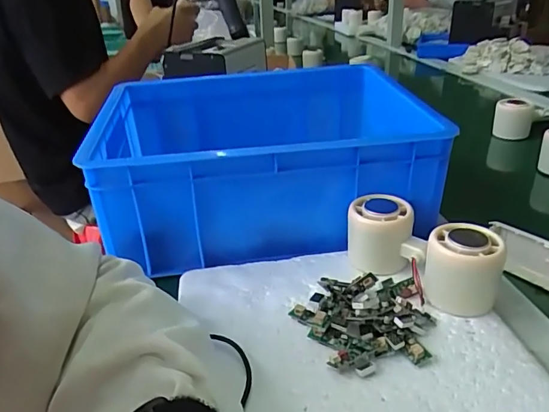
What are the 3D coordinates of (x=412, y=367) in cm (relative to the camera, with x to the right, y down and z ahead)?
(9.4, 11.0, 32.0)

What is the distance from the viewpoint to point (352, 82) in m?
0.591

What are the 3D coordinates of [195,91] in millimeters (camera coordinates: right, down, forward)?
(-101, -148, 606)

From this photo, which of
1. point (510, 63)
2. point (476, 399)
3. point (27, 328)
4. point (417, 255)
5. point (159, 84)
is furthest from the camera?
point (510, 63)

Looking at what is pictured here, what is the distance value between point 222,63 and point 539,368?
1.850ft

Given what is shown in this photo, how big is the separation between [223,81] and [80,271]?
379 millimetres

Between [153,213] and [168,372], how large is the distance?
0.689 feet

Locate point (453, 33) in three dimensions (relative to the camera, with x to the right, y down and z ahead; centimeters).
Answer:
(49.0, -47.2, 129.0)

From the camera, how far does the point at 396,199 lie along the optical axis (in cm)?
42.3

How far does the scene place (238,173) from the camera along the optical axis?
411 mm

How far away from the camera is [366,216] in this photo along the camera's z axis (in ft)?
1.337

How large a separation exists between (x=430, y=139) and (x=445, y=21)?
4.142ft

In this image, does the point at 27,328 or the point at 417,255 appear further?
the point at 417,255

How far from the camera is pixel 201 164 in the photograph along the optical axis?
40.1 cm

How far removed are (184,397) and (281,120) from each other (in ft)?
1.511

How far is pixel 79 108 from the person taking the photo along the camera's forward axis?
941 mm

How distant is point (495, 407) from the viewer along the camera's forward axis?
0.952 feet

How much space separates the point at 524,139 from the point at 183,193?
23.54 inches

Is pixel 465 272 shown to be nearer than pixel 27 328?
No

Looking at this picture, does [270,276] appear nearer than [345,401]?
No

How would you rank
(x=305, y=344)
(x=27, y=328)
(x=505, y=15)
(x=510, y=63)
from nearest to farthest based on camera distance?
(x=27, y=328) < (x=305, y=344) < (x=510, y=63) < (x=505, y=15)

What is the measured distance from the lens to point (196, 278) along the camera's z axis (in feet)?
1.411

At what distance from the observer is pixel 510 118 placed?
754 millimetres
